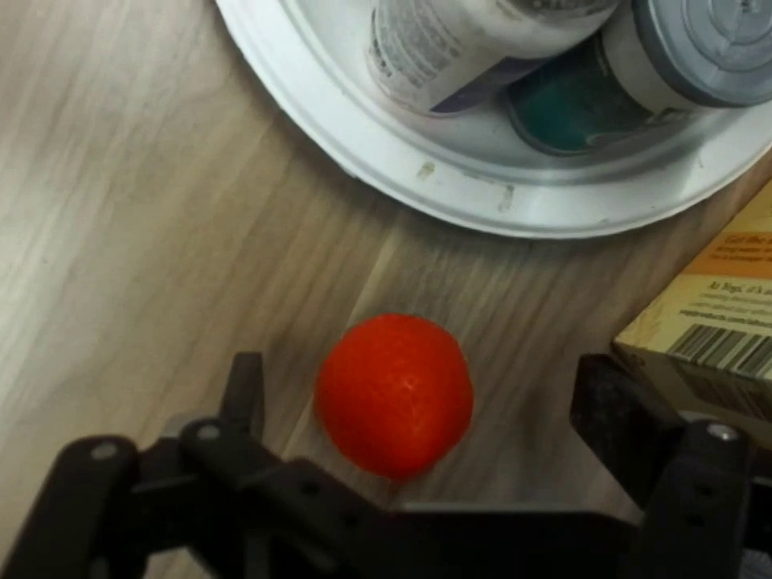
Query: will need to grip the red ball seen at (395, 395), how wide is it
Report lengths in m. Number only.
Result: 0.040
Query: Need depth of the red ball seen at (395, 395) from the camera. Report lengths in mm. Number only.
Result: 146
